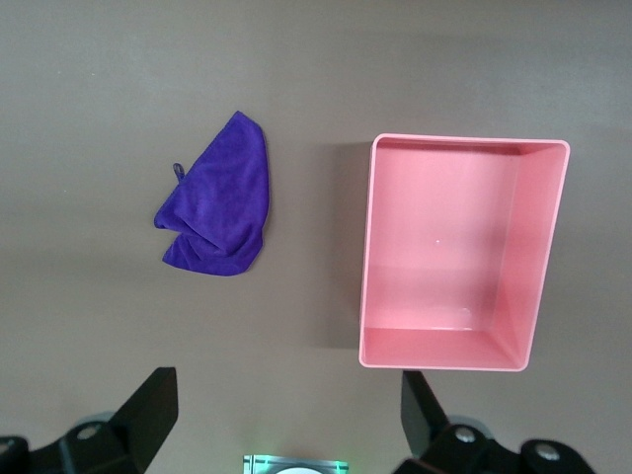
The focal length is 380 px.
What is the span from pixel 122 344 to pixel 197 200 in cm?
29.6

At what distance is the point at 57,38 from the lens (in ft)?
1.731

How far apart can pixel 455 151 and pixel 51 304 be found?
69.4 centimetres

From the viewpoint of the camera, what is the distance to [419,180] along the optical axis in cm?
56.7

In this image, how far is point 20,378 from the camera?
67.3cm

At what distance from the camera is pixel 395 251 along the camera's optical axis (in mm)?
596

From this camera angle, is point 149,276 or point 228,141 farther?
point 149,276

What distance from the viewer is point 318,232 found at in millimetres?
595

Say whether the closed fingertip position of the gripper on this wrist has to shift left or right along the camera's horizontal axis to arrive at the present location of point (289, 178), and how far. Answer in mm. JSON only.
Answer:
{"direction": "left", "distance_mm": 32}

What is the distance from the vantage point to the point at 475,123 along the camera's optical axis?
0.548 metres

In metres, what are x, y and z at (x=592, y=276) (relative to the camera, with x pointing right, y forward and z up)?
(0.439, 0.605, -0.061)

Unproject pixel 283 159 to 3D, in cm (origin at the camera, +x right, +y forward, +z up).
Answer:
(-5.1, 56.8, 11.7)

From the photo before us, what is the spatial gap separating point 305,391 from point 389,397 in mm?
148

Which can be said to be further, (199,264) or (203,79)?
(199,264)

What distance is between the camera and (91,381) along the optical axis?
0.673 meters

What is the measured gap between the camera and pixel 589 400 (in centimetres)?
66.3

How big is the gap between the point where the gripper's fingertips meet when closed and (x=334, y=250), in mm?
442

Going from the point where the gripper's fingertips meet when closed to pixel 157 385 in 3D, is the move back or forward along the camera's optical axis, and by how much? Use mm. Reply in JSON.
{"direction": "back", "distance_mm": 32}

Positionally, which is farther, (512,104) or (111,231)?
(111,231)

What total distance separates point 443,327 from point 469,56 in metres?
0.412

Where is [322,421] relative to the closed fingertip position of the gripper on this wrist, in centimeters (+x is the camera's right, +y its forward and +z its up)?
(1.8, 52.3, -27.0)

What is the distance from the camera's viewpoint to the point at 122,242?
0.605 m

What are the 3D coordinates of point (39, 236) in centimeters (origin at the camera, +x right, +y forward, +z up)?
(-44.6, 60.4, 0.3)

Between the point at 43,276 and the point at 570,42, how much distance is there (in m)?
0.868

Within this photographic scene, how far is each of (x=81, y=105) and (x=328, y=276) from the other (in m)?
0.446
